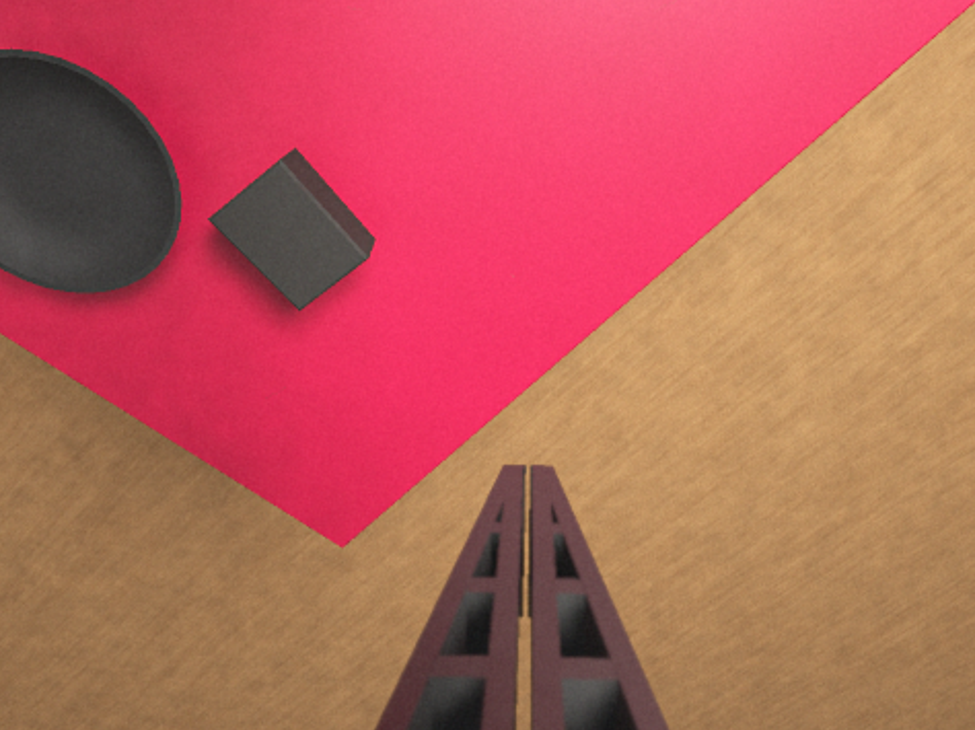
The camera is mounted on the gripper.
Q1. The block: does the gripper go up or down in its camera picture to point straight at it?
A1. Nudge it up.

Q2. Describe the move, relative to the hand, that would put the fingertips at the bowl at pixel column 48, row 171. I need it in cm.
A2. I'd say 23.0 cm left, 6.3 cm up and 19.8 cm forward.

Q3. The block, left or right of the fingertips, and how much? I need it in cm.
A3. That's 11.0 cm left.

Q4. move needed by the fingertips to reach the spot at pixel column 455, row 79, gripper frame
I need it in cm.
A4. 3.7 cm left, 10.6 cm up and 21.6 cm forward in the gripper frame.

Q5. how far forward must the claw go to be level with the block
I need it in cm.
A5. About 18.5 cm, forward only.

